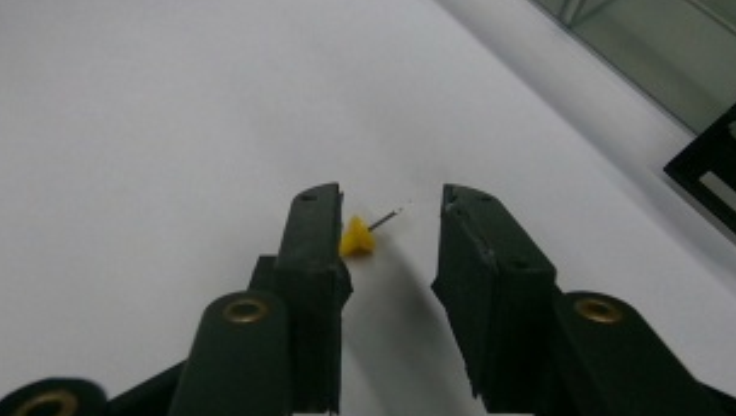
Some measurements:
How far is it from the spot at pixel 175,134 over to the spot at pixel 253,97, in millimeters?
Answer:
roughly 23 mm
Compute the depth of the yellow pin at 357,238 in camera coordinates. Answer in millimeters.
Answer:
roughly 124 mm
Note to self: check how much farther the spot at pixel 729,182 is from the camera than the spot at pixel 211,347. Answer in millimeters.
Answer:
roughly 54 mm
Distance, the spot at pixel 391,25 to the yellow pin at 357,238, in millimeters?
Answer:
roughly 66 mm
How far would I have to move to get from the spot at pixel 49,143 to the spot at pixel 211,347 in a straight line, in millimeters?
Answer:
roughly 107 mm
